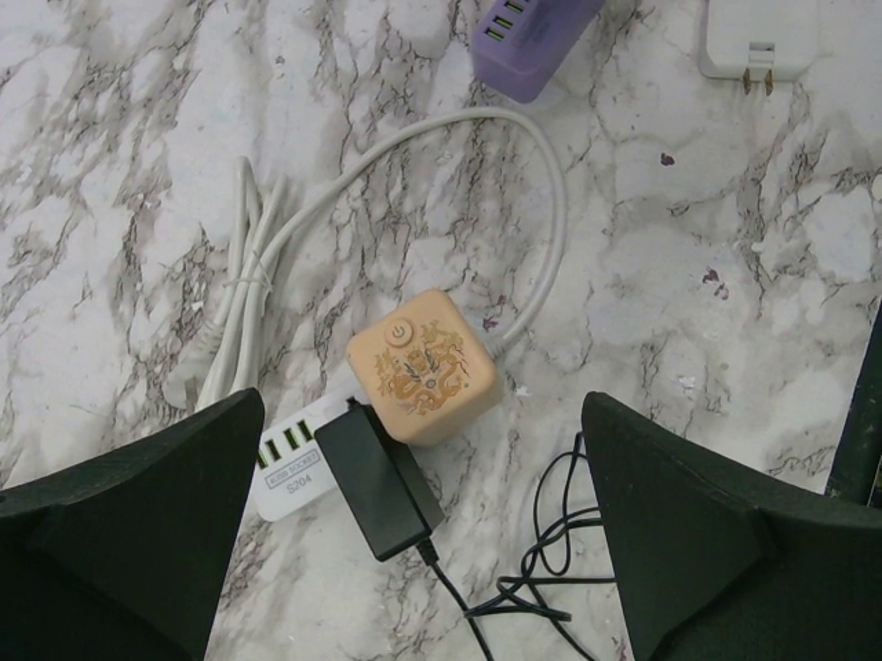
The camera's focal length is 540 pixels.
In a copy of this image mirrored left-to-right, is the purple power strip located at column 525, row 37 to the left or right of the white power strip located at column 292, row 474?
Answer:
left
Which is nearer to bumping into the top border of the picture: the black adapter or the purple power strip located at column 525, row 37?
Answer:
the purple power strip
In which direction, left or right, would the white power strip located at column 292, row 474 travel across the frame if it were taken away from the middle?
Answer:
left
